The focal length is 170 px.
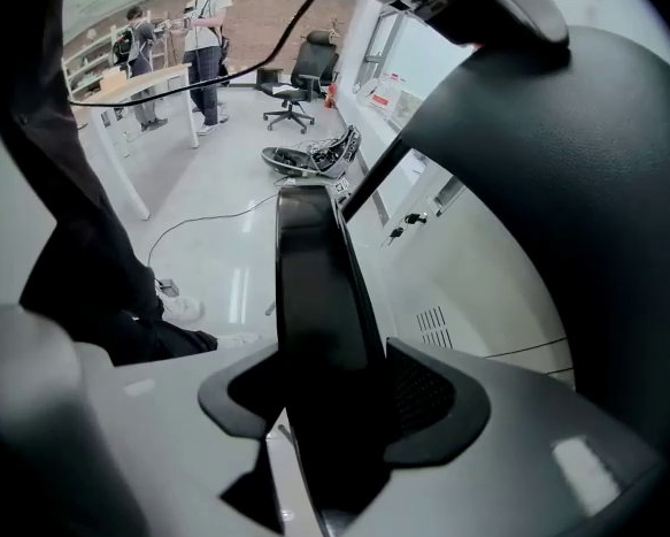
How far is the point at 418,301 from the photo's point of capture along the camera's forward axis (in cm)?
28.3

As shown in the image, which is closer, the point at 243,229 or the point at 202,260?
the point at 202,260

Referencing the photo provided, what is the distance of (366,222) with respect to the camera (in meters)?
1.03

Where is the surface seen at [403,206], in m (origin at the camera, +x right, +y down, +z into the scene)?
(0.132, -0.117, 0.301)

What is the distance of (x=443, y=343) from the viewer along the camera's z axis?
0.775ft

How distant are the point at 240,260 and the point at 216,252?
132mm

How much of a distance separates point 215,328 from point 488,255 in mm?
838

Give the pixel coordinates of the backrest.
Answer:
(591,194)

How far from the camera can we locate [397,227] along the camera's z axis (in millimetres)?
326

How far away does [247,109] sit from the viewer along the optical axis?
1418mm

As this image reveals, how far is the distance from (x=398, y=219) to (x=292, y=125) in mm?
1795

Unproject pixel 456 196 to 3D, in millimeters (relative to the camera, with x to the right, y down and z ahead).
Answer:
(176, -102, 203)

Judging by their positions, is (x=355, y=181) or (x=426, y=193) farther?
(x=355, y=181)

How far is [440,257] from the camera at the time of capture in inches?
9.50

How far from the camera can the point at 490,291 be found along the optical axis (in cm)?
17.0

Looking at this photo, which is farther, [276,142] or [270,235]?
[276,142]

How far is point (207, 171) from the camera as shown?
0.92 m

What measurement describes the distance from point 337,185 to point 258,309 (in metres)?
0.80
